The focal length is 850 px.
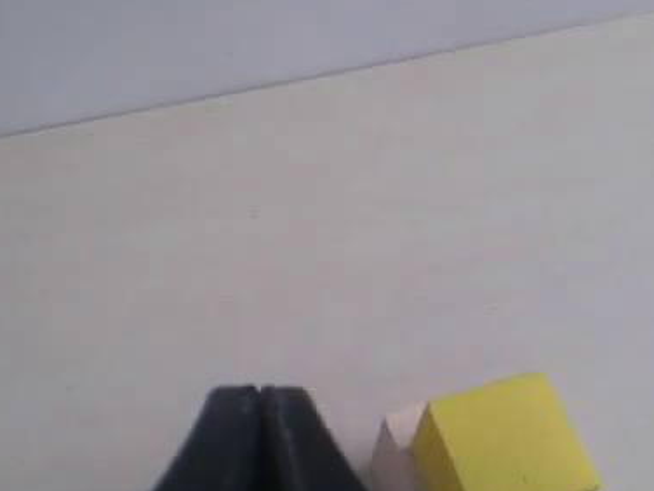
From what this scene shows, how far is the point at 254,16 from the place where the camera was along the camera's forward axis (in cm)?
64.5

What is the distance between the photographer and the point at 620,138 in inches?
27.32

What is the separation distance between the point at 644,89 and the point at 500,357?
0.282 metres

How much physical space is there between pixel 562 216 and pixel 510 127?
8.9 centimetres

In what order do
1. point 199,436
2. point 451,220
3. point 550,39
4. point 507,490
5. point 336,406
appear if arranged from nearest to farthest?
point 199,436
point 507,490
point 336,406
point 451,220
point 550,39

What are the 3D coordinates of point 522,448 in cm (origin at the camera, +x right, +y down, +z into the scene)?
(8.9, 9.3, 40.8)

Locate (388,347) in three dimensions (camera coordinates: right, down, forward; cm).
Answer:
(4.1, 6.9, 58.6)

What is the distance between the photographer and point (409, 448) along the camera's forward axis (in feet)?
1.526

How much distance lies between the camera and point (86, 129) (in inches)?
26.60

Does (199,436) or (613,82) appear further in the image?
(613,82)

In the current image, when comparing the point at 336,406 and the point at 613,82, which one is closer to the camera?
the point at 336,406

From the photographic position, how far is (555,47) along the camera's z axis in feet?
2.443

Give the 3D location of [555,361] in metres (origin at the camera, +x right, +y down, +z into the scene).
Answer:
(0.151, 0.076, 0.587)

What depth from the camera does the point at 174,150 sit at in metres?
0.669

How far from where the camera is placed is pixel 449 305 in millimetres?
606

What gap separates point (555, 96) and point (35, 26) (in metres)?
0.412

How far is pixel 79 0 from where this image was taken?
1.917 feet

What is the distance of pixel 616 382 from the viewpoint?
581 mm

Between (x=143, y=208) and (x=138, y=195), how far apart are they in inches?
0.49

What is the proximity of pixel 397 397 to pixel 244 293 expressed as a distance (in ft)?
0.419

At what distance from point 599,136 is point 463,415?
1.173ft

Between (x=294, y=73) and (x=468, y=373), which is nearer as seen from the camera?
(x=468, y=373)

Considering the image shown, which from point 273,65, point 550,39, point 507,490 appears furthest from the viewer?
point 550,39
